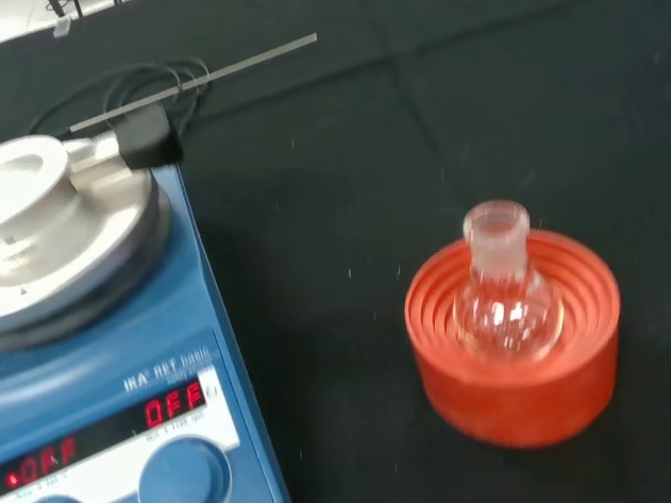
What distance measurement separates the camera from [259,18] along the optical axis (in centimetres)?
68.7

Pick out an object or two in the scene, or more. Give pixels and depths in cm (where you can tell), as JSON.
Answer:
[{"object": "small clear round-bottom flask", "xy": [504, 303]}, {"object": "blue hotplate stirrer", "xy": [96, 358], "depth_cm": 32.3}, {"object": "red ribbed ring stand", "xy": [522, 397]}]

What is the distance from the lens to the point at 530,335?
0.288m

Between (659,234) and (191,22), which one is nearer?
(659,234)

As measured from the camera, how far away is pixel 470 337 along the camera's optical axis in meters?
0.297

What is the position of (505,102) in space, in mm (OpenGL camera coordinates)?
(127, 111, -486)

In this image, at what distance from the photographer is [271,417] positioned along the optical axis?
0.343 m

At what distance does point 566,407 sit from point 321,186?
0.246 metres

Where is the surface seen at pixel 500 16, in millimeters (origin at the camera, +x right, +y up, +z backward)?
(145, 207, -575)

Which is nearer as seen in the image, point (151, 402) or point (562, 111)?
point (151, 402)

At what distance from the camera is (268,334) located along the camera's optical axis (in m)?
0.383

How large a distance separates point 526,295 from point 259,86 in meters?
0.378

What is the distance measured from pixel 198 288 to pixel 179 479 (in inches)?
3.80

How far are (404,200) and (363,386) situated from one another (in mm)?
146

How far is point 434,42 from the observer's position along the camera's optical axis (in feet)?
1.873

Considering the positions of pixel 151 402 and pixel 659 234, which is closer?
pixel 151 402

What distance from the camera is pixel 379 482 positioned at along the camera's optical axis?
0.997 feet

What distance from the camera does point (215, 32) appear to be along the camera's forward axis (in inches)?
27.18
